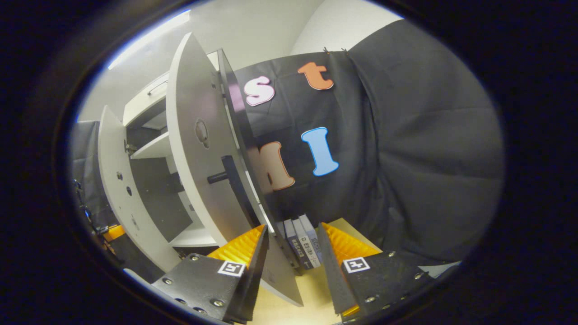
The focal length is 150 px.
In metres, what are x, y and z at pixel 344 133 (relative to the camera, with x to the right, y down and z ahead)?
(0.323, -0.222, 0.800)

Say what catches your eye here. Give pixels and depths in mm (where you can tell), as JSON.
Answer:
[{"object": "black cloth wall", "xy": [406, 158], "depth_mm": 569}, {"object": "wooden floor board", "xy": [289, 311]}]

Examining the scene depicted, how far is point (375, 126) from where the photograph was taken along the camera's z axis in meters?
0.743

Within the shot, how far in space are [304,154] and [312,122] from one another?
22.2cm

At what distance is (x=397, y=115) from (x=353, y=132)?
298 mm

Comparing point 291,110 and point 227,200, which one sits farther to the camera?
point 291,110

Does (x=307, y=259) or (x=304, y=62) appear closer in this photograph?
(x=307, y=259)

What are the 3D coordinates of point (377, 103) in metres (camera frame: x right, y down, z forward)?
(0.505, -0.409, 0.649)

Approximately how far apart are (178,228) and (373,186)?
3.908 ft

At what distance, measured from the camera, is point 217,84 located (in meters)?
0.305

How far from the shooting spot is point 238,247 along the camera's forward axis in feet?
0.312

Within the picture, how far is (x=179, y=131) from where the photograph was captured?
0.102m

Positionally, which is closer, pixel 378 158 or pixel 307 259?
pixel 307 259

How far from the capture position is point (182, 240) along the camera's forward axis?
1.406ft

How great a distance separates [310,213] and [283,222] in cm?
33.4

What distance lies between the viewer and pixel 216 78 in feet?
1.008

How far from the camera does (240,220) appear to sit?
0.190 m

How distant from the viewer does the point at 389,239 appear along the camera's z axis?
736mm
